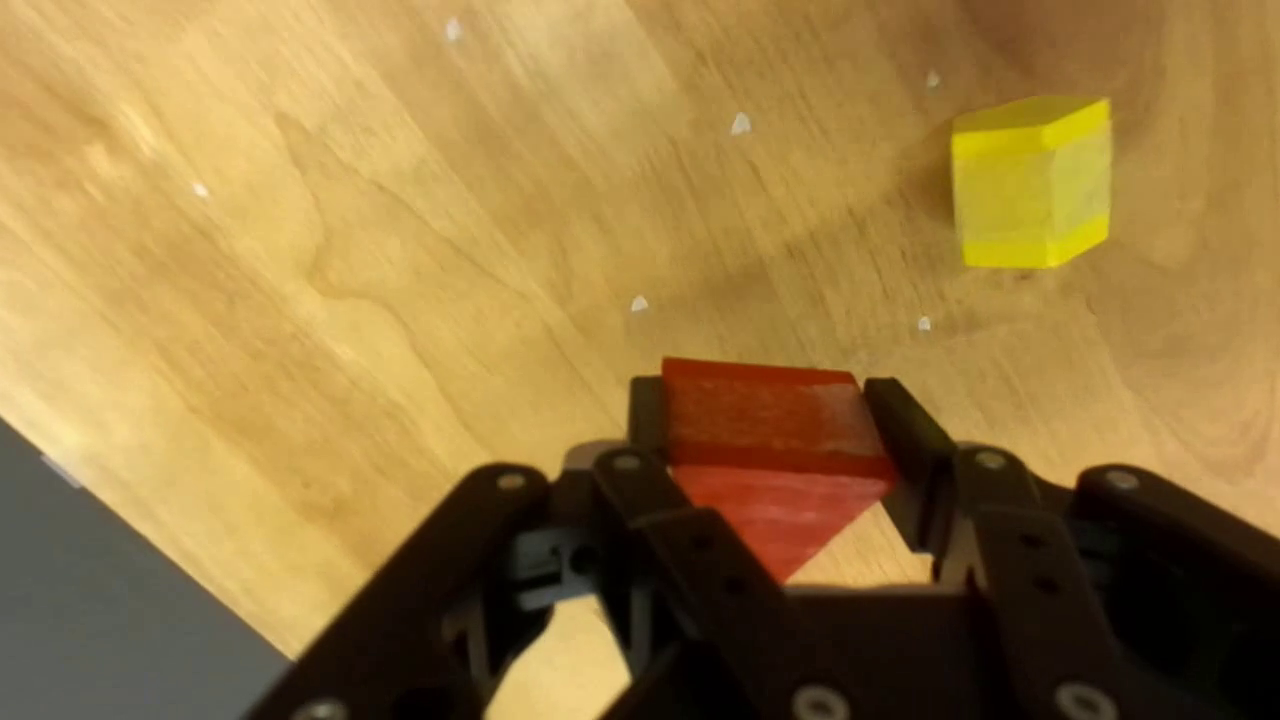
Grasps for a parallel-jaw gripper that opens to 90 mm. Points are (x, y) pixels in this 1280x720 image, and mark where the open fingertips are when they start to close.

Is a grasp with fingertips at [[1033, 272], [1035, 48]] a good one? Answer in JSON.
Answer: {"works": true}

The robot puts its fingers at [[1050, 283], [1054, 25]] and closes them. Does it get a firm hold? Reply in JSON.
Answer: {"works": true}

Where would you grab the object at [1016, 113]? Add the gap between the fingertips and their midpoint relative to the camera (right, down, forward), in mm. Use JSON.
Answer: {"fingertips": [[904, 199], [1121, 147]], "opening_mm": 62, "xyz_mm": [110, -57, 221]}

